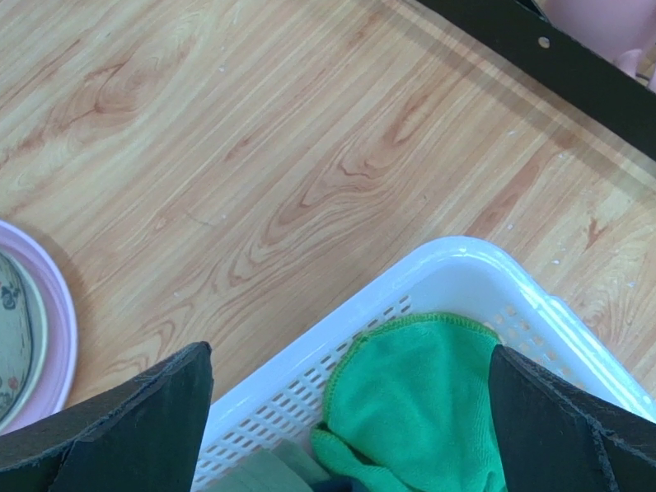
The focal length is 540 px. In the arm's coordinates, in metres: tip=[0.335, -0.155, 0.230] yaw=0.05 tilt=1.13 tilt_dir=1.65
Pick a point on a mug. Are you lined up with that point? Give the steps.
Mug: at (618, 22)
Going straight down, the gripper lands at: (367, 401)
Error right in the picture ≈ 0.152 m
Error up in the picture ≈ 0.223 m
Picture right, in the arm's axes = (cos(yaw), sin(yaw)) = (cos(0.05), sin(0.05)) = (0.999, 0.050)
Picture up, in the arm's axes = (-sin(yaw), cos(yaw)) = (-0.050, 0.999)
Move = error right * picture right + error up * picture up = 0.152 * (0.999, 0.050) + 0.223 * (-0.050, 0.999) = (0.141, 0.230) m
Target = tip + move = (0.335, -0.155) + (0.141, 0.230) = (0.476, 0.075) m
Length of the move = sqrt(0.141^2 + 0.230^2) = 0.270 m
Lined up (within 0.02 m)? 0.270 >= 0.02, so no
